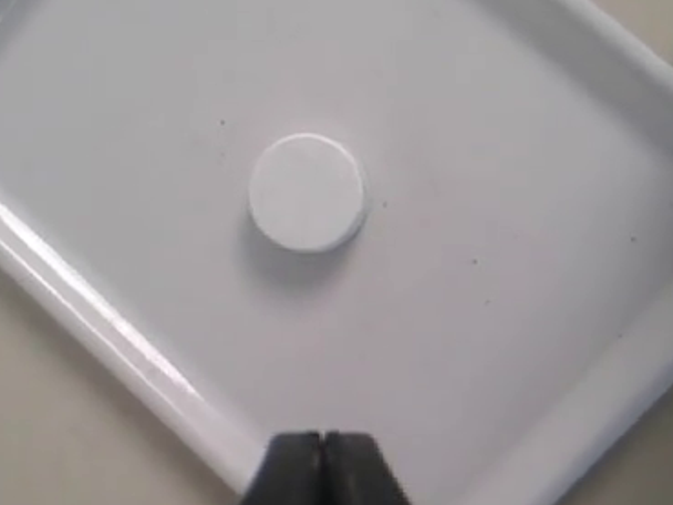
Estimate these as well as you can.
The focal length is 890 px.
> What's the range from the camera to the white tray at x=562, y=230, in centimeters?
29.3 centimeters.
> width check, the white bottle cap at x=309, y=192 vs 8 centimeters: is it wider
No.
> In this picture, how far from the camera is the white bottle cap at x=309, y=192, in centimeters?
29.8 centimeters.
